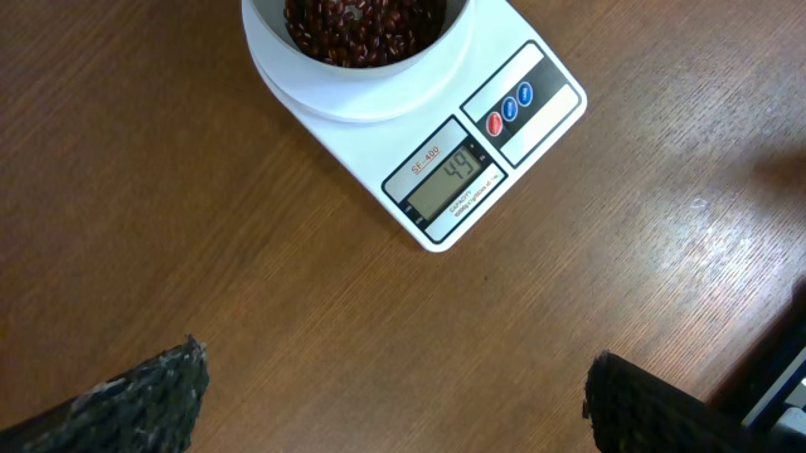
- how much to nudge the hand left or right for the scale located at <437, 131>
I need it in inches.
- It's 0.9 inches right.
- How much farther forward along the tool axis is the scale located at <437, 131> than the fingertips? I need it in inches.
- Looks like 7.8 inches.
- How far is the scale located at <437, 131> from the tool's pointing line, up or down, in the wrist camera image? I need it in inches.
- A correction of 0.4 inches up.
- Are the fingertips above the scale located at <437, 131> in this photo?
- No.
